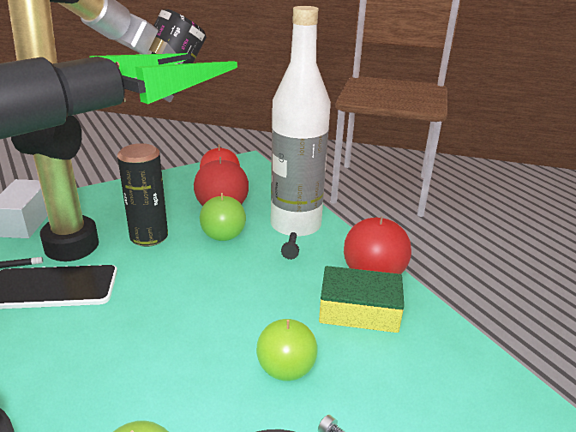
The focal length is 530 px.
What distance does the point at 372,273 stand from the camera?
618mm

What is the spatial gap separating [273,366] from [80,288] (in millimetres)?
272

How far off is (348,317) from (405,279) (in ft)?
0.407

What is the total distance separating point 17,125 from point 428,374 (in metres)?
0.441

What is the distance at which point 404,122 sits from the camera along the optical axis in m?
2.829

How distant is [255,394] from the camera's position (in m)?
0.512

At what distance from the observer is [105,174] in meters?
2.539

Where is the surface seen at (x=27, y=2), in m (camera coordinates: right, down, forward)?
(-0.273, -0.224, 0.544)

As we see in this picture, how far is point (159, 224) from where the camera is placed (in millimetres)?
706

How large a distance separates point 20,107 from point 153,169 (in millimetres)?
291

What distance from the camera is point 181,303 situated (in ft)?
2.037

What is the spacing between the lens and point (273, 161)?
716 mm

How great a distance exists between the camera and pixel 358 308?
579mm

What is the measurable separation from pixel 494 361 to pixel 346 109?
166.6cm

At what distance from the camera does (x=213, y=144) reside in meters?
2.881

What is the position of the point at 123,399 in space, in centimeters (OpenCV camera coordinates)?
(-15.8, 17.6, 50.0)

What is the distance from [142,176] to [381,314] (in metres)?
0.336

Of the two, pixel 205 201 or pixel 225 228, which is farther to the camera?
pixel 205 201

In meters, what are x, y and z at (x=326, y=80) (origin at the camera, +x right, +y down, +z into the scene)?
(0.203, -0.725, 2.818)
